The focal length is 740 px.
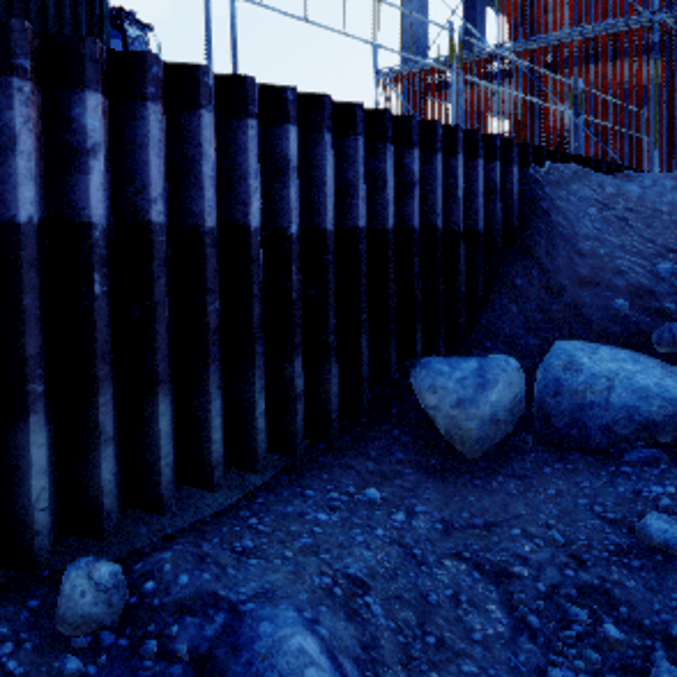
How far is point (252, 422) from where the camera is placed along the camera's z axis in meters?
6.25

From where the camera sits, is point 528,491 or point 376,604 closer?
point 376,604

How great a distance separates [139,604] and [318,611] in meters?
1.08

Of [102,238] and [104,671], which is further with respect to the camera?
[102,238]

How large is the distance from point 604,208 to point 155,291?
24.0 feet

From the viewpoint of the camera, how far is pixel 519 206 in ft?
32.9

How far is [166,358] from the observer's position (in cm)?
546

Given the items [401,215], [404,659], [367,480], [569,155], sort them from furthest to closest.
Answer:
[569,155], [401,215], [367,480], [404,659]

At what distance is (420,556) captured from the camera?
545cm

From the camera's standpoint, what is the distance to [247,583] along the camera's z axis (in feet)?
15.7

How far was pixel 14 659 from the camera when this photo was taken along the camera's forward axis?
13.5 ft

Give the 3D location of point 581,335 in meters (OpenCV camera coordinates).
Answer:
(2.85, -0.06, 8.69)

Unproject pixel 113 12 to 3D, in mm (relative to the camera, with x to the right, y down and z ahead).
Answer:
(-4570, -6652, 14590)

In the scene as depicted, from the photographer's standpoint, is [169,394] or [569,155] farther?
[569,155]

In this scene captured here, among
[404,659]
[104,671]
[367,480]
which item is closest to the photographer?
[104,671]

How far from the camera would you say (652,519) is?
5560mm

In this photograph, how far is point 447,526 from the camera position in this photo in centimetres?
581

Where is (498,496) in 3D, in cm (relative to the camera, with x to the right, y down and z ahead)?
(132, 129, 619)

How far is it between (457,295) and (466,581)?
4.26 metres

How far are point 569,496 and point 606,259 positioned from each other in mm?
4384

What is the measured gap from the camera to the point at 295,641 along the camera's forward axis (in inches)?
163

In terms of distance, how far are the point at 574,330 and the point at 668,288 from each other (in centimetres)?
149

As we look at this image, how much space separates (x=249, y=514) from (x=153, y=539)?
30.4 inches
